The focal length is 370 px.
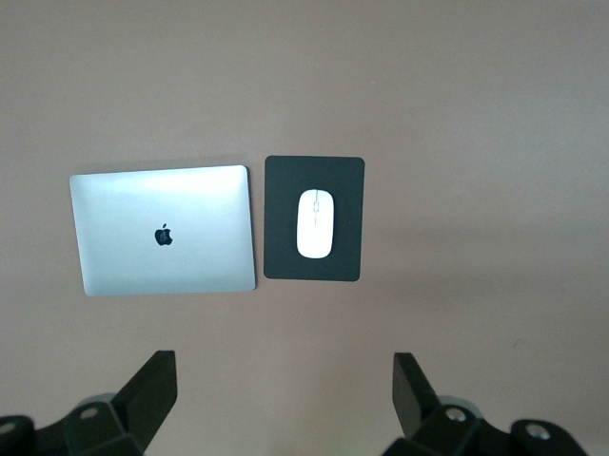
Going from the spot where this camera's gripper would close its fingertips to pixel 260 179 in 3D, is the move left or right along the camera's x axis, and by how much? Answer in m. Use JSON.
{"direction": "left", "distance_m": 0.068}

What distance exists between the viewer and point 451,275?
62.4cm

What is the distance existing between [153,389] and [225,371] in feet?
1.871

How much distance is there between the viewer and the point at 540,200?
0.604m

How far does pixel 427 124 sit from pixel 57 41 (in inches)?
24.20

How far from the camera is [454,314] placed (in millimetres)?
632

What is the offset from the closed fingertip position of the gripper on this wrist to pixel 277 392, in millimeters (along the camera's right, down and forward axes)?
(-44, 226, 494)

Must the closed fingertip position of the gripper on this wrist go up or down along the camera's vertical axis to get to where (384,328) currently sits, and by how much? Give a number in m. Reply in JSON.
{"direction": "down", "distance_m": 0.105}

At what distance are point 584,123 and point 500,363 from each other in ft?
1.383

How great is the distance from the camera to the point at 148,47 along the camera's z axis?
59.0cm

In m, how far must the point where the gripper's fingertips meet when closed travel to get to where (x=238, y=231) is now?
0.468

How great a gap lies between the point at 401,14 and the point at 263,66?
9.10 inches

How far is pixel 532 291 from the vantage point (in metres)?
0.623

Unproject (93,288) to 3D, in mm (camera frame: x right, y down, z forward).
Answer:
(-374, 99, 640)

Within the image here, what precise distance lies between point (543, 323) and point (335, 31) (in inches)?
23.62

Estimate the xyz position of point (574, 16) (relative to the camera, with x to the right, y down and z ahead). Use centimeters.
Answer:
(41.3, -33.4, 56.8)

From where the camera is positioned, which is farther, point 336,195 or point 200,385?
point 200,385

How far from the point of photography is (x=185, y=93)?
1.961ft

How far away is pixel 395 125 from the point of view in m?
0.596

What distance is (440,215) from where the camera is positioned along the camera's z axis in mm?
612

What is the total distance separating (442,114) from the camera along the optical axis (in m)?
0.592

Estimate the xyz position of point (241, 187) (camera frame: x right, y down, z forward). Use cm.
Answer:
(-10.9, -7.3, 60.5)

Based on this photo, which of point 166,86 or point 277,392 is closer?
point 166,86

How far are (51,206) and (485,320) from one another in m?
0.771
